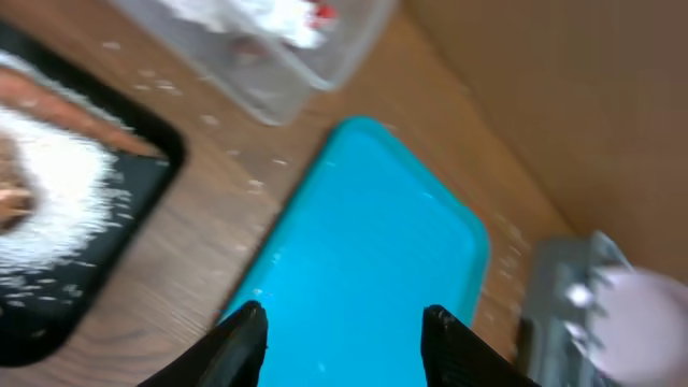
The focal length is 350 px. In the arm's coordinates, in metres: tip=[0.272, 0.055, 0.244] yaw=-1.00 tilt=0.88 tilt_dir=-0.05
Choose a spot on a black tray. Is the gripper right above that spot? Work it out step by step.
Black tray: at (39, 323)
Spot straight below the gripper: (172, 286)
Offset right in the picture: about -0.083 m
Offset up in the picture: about -0.024 m
Picture right, in the arm's axes = (cos(yaw), sin(yaw)) = (cos(-1.00), sin(-1.00)) = (0.540, -0.841)
Picture up, in the arm's axes = (-sin(yaw), cos(yaw)) = (0.841, 0.540)
Move = offset right * picture right + offset up * picture up = -0.083 * (0.540, -0.841) + (-0.024) * (0.841, 0.540) = (-0.065, 0.057) m
New position = tip + move = (0.272, 0.055) + (-0.065, 0.057) = (0.207, 0.112) m
Length of the move = sqrt((-0.065)^2 + 0.057^2) = 0.086 m
Lined up (within 0.02 m)? 0.086 >= 0.02, so no
